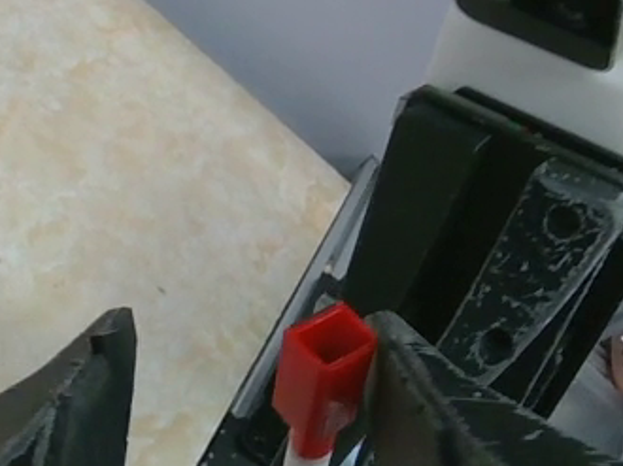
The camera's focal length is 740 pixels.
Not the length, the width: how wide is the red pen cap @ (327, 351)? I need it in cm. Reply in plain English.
About 1.5 cm.
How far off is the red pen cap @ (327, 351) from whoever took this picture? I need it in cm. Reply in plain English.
That's 13.0 cm.
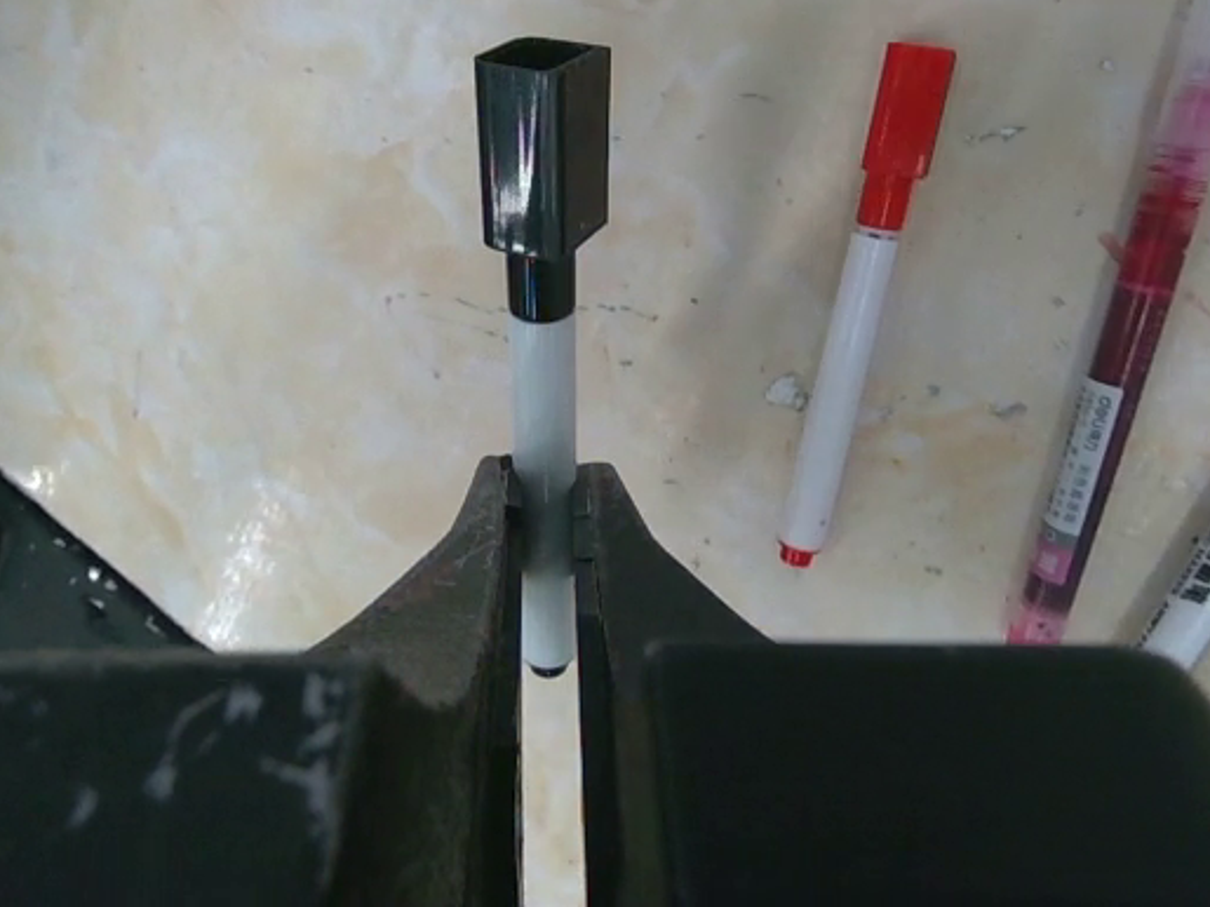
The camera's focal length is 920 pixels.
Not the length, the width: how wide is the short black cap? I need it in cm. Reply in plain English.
About 1.5 cm.
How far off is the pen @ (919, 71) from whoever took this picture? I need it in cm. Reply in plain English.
That's 16.2 cm.
